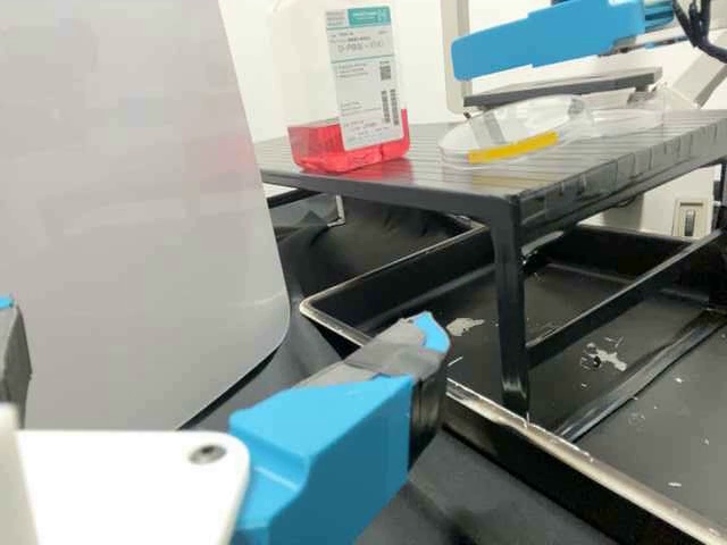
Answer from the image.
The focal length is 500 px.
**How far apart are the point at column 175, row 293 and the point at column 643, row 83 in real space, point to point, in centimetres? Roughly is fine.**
46 centimetres

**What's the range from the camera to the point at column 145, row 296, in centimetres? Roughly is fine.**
32 centimetres

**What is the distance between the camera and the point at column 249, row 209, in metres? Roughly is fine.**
0.38 metres

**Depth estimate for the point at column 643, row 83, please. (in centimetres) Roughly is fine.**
49 centimetres

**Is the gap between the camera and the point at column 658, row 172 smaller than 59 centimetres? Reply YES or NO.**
YES

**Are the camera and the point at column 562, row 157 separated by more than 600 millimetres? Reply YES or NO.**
NO

